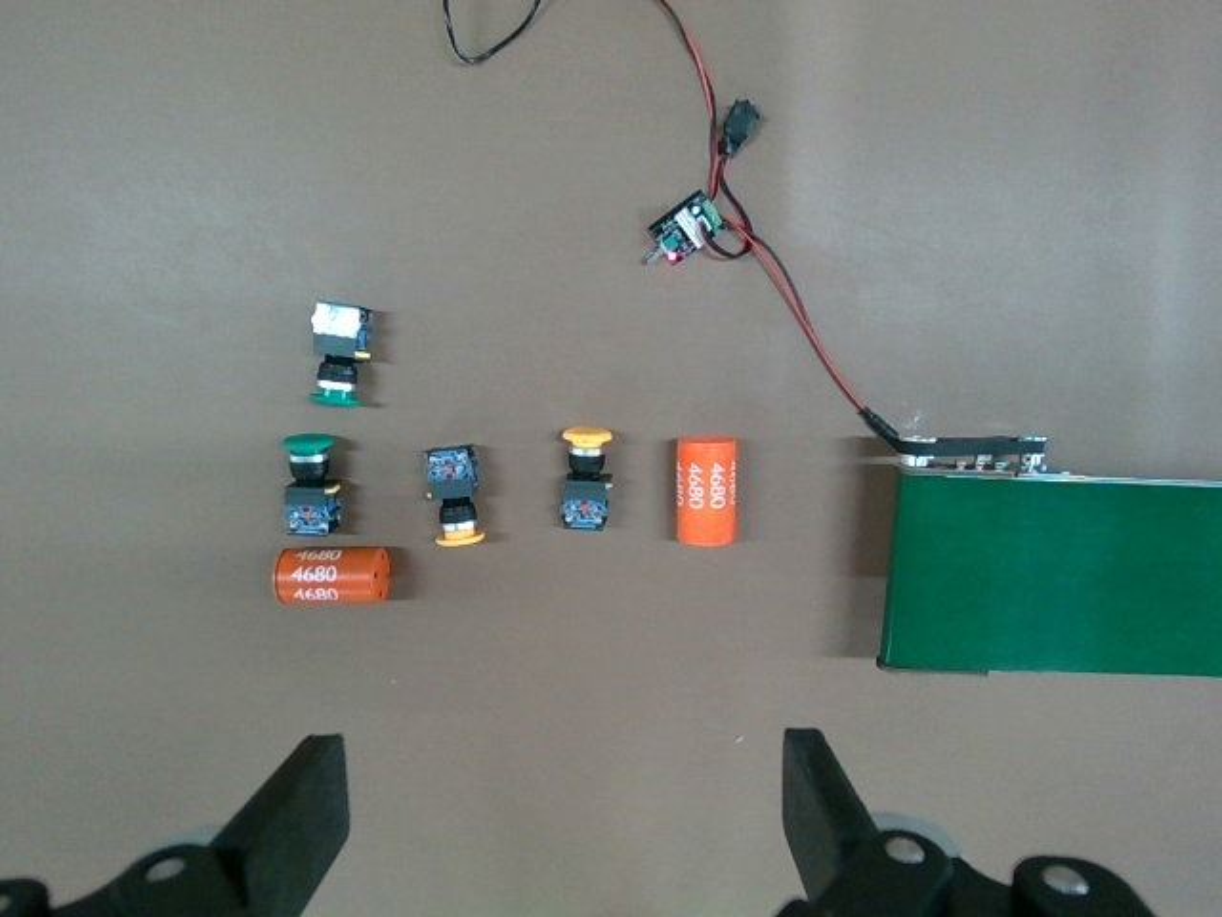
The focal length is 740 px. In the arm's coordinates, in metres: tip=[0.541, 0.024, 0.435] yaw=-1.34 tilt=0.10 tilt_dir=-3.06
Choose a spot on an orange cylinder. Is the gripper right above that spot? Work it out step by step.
Orange cylinder: pixel (707, 459)
Spot straight below the gripper: (613, 442)
Gap right in the image: about 0.072 m
Gap up in the image: about -0.008 m
Image right, in the arm's axes = (cos(yaw), sin(yaw)) = (cos(-1.34), sin(-1.34)) = (0.229, -0.973)
Image up, in the arm's axes = (-sin(yaw), cos(yaw)) = (0.973, 0.229)
Move = gap right * image right + gap up * image up = 0.072 * (0.229, -0.973) + (-0.008) * (0.973, 0.229) = (0.009, -0.072) m
Target = tip + move = (0.541, 0.024) + (0.009, -0.072) = (0.550, -0.048) m
Distance to move = sqrt(0.009^2 + (-0.072)^2) = 0.073 m
Lined up (within 0.02 m)? 0.073 >= 0.02, so no
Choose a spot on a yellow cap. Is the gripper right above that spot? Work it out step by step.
Yellow cap: pixel (583, 438)
Spot straight below the gripper: (613, 442)
Gap right in the image: about -0.022 m
Gap up in the image: about 0.008 m
Image right, in the arm's axes = (cos(yaw), sin(yaw)) = (cos(-1.34), sin(-1.34)) = (0.229, -0.973)
Image up, in the arm's axes = (-sin(yaw), cos(yaw)) = (0.973, 0.229)
Move = gap right * image right + gap up * image up = -0.022 * (0.229, -0.973) + 0.008 * (0.973, 0.229) = (0.003, 0.023) m
Target = tip + move = (0.541, 0.024) + (0.003, 0.023) = (0.544, 0.047) m
Distance to move = sqrt(0.003^2 + 0.023^2) = 0.023 m
Lined up (within 0.02 m)? 0.023 >= 0.02, so no
